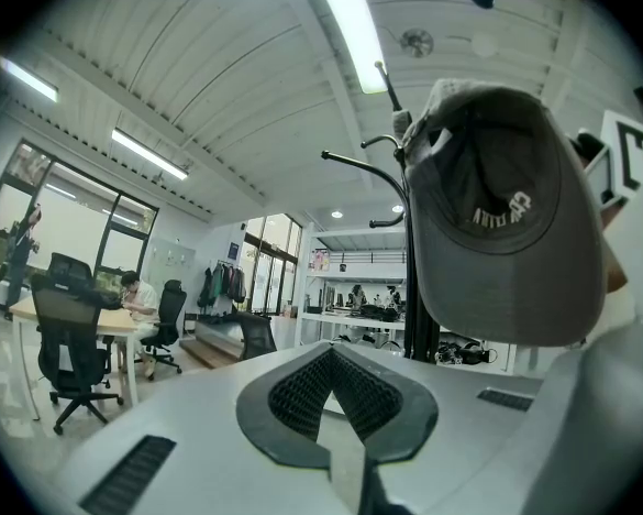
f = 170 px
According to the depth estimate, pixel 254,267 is 14.0 feet from the camera.
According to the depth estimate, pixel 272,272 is 14.7 feet from the camera.
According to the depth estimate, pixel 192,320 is 9.9 feet from the camera.
